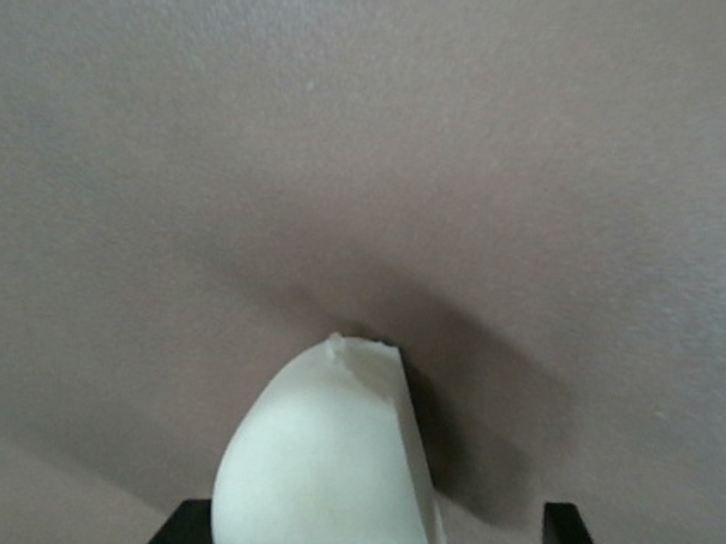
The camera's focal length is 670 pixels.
Prompt: For this image, is the bun at (329, 532) less than 0.2 m away from the camera? (Y/N)
Response: Y

Prompt: For this image, is the spot at (451, 336) less than 0.2 m away from the camera? (Y/N)
Response: Y

Prompt: For this image, is the spot at (398, 310) less than 0.1 m away from the camera? (Y/N)
Response: N

Prompt: For this image, is the spot at (500, 185) less than 0.09 m away from the camera? (Y/N)
Response: N

Prompt: For this image, is the spot at (55, 55) less than 0.1 m away from the camera? (Y/N)
Response: N

Prompt: For this image, is the spot at (314, 67) less than 0.09 m away from the camera? (Y/N)
Response: N

